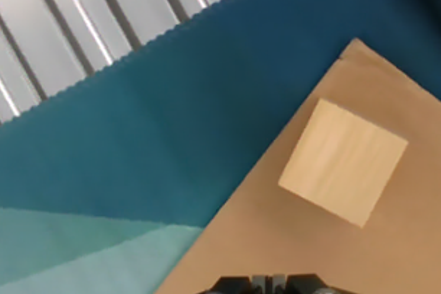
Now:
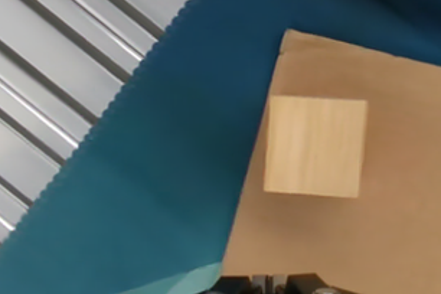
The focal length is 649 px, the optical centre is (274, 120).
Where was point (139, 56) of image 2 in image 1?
[203, 3]
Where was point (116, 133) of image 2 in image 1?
[151, 66]
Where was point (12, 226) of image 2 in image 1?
[17, 113]
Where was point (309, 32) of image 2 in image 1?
[374, 50]
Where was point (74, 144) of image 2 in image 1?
[108, 60]
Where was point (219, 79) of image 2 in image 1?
[271, 58]
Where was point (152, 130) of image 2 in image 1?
[187, 78]
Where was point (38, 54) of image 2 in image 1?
out of view
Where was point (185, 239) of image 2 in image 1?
[175, 193]
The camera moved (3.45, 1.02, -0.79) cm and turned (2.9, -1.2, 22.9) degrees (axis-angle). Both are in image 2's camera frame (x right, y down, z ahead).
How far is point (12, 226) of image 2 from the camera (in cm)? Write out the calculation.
Same point in image 1: (17, 113)
Lens distortion: small
With the camera's turn undone = (17, 113) rotated by (-2.9, 1.2, -22.9) degrees = (55, 243)
Parallax in x = 55 - 12 = 43 px
Pixels from centre = 55 - 274 = -219 px
Depth = (focal length * move right - pixels from centre * move ahead) / parallax = (649 * 3.45 - (-219) * (-0.79)) / 43 = (2239.05 - 173.01) / 43 = 2066.04 / 43 = 48.0 cm
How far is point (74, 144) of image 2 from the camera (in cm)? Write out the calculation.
Same point in image 1: (108, 60)
Lens distortion: small
With the camera's turn undone = (108, 60) rotated by (-2.9, 1.2, -22.9) degrees = (118, 159)
Parallax in x = 118 - 74 = 44 px
Pixels from centre = 118 - 274 = -156 px
Depth = (focal length * move right - pixels from centre * move ahead) / parallax = (649 * 3.45 - (-156) * (-0.79)) / 44 = (2239.05 - 123.24) / 44 = 2115.81 / 44 = 48.1 cm
